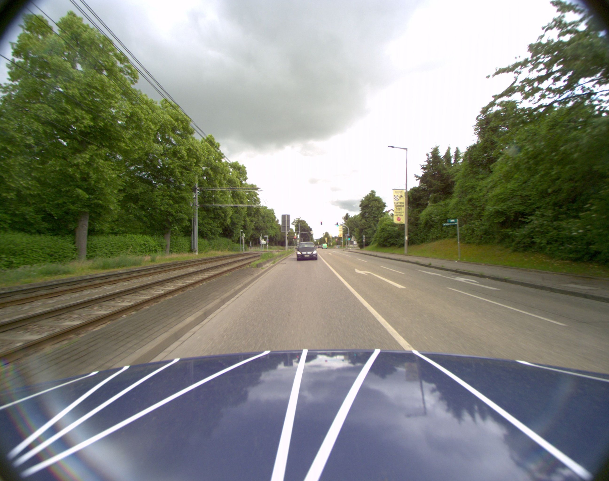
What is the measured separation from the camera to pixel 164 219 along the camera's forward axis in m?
24.0

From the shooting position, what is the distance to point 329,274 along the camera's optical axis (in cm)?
1066

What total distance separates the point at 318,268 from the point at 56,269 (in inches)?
483

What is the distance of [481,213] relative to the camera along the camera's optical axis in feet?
53.2

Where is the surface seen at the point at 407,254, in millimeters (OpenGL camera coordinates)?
(10336, -1129, -21787)

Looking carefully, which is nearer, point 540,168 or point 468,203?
point 540,168

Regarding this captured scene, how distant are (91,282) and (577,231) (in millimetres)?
21018

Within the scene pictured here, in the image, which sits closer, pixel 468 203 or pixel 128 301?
pixel 128 301

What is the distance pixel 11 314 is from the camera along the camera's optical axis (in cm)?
532

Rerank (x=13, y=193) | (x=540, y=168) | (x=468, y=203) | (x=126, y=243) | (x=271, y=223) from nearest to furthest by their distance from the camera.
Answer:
(x=540, y=168) < (x=13, y=193) < (x=126, y=243) < (x=468, y=203) < (x=271, y=223)

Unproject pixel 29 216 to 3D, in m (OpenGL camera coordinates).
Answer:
(-13.49, 1.30, -10.45)

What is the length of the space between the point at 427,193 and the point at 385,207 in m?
22.4

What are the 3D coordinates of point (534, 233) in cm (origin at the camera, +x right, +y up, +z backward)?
(1200, 47, -1123)

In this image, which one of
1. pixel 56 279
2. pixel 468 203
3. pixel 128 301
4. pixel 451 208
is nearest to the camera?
pixel 128 301

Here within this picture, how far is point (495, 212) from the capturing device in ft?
41.8

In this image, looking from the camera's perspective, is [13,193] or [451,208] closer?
[13,193]

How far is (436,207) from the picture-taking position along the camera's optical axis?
2172 centimetres

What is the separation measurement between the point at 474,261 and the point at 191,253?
87.2ft

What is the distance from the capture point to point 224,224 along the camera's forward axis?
32.8 m

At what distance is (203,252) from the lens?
88.9 feet

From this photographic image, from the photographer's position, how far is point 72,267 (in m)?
11.5

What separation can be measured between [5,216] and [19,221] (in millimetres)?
662

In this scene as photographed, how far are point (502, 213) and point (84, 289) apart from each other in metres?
21.0
